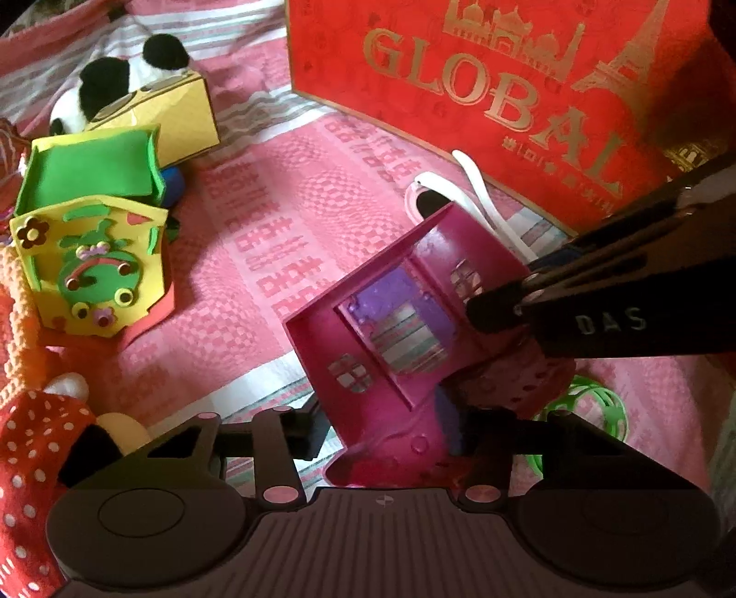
Q: Is the gap between the camera and the spot at pixel (460, 284) smaller than 0.1 m? Write 1 for yes and 0 for no.
A: 0
Q: Which is the far one, the spot at pixel (460, 221) or the spot at pixel (276, 109)?
A: the spot at pixel (276, 109)
Q: Tell me which of the spot at pixel (473, 340) and the spot at pixel (611, 193) sits nearer to the lens.
A: the spot at pixel (473, 340)
Q: Is the spot at pixel (177, 105) further back in the scene than the spot at pixel (598, 91)? Write 1 for yes and 0 for no.
A: 1
